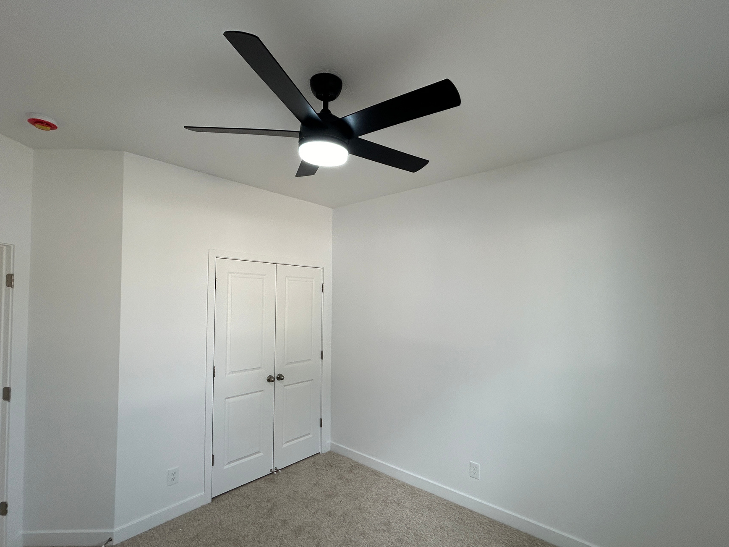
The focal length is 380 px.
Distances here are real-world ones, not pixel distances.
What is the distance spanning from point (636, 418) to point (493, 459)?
3.28ft

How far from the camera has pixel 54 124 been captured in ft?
7.08

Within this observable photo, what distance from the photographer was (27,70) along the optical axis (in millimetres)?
1732

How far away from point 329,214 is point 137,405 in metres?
2.47

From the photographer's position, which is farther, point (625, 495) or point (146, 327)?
point (146, 327)

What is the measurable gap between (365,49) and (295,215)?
224 centimetres

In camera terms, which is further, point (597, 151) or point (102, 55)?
point (597, 151)

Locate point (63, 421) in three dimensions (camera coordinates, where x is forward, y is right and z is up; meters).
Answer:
(2.41, -1.98, -0.97)

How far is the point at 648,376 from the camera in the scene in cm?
222

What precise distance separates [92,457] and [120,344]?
760 mm

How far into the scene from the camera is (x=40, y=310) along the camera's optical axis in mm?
2460

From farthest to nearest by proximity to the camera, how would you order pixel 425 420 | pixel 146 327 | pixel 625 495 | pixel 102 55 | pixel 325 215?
pixel 325 215, pixel 425 420, pixel 146 327, pixel 625 495, pixel 102 55

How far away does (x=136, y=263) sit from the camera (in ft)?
8.52

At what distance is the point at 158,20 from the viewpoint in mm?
1465

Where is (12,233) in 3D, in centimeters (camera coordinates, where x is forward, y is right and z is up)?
(238, -223, 25)

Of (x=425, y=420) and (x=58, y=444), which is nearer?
(x=58, y=444)

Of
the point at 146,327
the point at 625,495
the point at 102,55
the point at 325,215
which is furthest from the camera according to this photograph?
the point at 325,215

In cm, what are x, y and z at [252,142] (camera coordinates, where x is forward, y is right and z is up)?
(242, -71, 82)

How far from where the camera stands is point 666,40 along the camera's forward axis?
1571mm

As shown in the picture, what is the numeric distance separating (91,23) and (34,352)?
208 centimetres

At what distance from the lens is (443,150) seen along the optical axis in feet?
8.50

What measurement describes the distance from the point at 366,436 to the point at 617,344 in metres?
2.31

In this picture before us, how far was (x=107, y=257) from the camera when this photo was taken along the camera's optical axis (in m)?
2.53
